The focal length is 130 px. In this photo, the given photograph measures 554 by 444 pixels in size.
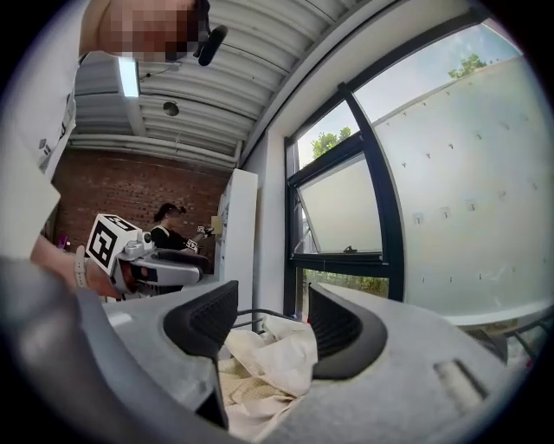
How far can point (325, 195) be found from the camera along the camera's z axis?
1079mm

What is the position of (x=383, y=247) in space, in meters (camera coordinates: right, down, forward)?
(0.573, 0.150, 0.568)

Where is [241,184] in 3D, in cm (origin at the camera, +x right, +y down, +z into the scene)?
(-31.4, -32.7, 118.7)

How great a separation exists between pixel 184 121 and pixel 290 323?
249.7cm

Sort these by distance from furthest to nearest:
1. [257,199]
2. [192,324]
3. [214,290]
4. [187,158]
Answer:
[187,158] → [257,199] → [214,290] → [192,324]

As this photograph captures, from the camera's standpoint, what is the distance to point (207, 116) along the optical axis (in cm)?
146.8

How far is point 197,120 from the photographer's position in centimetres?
148.3

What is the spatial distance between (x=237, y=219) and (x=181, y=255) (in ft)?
3.05

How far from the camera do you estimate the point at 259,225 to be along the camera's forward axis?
123.7 cm

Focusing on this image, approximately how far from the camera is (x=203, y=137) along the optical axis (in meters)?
1.76

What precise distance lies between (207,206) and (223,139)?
3.764ft

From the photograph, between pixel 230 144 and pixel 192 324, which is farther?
pixel 230 144

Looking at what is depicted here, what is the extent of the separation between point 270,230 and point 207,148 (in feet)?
6.31

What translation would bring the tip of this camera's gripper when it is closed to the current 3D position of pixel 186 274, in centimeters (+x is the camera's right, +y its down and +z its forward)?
(-11.2, 2.2, 4.4)

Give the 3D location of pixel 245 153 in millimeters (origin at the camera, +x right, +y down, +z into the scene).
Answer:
(-488, -1092, 2038)

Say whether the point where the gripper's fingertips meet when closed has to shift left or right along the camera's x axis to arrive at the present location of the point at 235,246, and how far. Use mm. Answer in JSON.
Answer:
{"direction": "left", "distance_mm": 324}

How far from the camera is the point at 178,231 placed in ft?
5.57

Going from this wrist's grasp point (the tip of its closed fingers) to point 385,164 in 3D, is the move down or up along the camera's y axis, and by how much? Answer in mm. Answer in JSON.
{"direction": "up", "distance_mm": 365}

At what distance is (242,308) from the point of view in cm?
97.6

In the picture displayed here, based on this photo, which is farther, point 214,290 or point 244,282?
point 244,282

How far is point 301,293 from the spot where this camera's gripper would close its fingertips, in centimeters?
131.2

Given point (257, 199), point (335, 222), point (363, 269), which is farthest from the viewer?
point (257, 199)

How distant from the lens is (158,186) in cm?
162.3

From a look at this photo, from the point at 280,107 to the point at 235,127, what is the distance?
81.9 cm

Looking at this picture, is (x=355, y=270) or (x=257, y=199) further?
(x=257, y=199)

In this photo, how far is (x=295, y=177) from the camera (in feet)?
4.33

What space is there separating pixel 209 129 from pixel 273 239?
192.8 cm
